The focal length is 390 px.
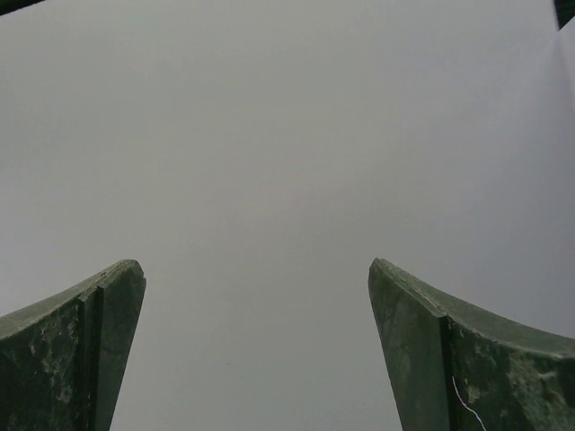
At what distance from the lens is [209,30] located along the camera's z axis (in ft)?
2.275

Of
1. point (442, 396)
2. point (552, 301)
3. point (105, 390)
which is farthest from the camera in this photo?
point (552, 301)

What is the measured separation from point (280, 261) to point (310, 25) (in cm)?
41.4

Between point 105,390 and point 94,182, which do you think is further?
point 94,182

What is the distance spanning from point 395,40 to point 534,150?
28.9 centimetres

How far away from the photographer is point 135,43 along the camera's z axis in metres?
0.706

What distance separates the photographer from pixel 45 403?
0.268ft

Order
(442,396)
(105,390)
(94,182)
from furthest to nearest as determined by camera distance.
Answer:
(94,182) → (105,390) → (442,396)

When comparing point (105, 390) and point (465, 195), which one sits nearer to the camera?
point (105, 390)

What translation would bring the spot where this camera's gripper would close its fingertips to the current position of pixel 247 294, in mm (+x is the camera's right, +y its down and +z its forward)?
(-58, 120, 533)

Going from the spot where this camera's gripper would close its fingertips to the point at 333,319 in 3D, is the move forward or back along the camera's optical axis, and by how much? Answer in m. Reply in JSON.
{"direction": "forward", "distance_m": 0.520}

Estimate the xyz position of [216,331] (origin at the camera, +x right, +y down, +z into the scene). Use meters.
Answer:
(-0.126, 0.207, 0.686)

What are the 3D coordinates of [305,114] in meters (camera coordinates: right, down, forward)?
(0.029, -0.175, 0.677)

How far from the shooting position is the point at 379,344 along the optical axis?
661mm

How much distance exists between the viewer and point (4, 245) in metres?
0.729

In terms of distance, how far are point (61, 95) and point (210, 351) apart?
1.827 feet

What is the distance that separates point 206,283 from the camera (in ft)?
2.259

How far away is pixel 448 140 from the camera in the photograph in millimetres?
660

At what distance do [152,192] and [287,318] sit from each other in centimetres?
33.2

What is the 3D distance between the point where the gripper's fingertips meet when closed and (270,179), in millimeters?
538

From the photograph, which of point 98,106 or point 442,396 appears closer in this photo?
point 442,396

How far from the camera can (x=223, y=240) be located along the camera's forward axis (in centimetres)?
68.6

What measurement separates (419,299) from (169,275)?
0.650m

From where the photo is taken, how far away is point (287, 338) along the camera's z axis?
0.675 meters

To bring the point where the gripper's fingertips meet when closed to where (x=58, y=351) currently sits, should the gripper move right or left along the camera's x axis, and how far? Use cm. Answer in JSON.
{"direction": "left", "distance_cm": 4.0}

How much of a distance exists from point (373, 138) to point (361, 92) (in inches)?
3.20

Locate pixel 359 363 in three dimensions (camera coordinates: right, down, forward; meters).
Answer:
(0.122, 0.250, 0.664)
